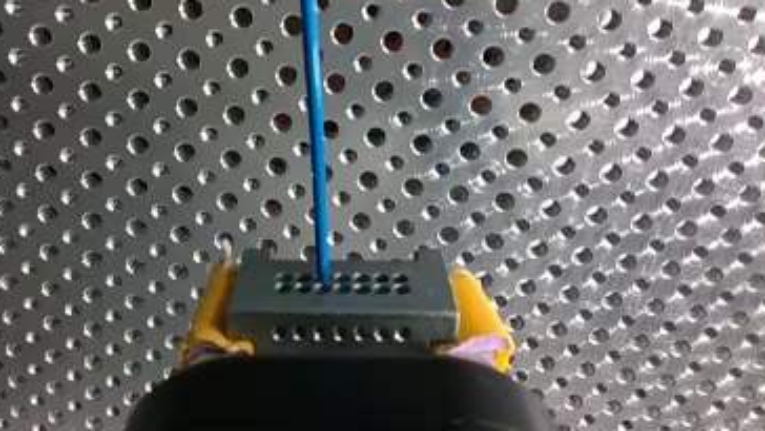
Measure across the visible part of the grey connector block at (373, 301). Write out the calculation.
Real size ≈ 4.0 cm
Opposite edges: (232, 301), (452, 301)
Size in pixels = 452 - 232 = 220 px
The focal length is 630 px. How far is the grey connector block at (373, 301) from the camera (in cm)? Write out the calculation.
Distance = focal length × real size / size in pixels = 630 × 4.0 / 220 = 11.5 cm
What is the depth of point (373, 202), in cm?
27.9
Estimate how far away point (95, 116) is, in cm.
26.9
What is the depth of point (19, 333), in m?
0.32
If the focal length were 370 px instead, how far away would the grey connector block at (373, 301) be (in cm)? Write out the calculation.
Distance = focal length × real size / size in pixels = 370 × 4.0 / 220 = 6.7 cm
